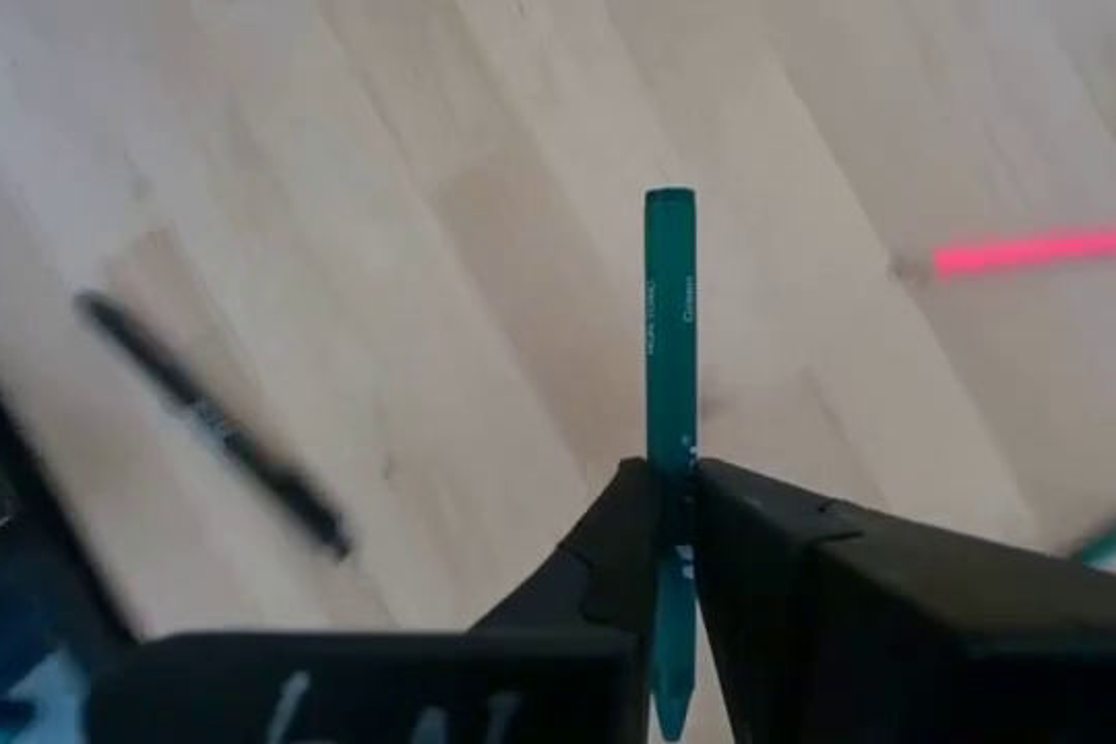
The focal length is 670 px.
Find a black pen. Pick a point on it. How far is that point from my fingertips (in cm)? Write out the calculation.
Where the fingertips would meet: at (681, 487), depth ≈ 10.9 cm
Black pen: at (199, 410), depth ≈ 25.9 cm
Forward = object depth - fingertip depth = 25.9 - 10.9 = 15.0 cm
Right of the fingertips ≈ -17.3 cm
Down from the fingertips ≈ -0.4 cm
Distance = sqrt(forward^2 + right^2 + down^2) = sqrt(15.0^2 + (-17.3)^2 + (-0.4)^2) = 22.9 cm
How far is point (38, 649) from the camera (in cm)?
27.2
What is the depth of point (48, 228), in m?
0.265
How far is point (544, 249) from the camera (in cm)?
25.8
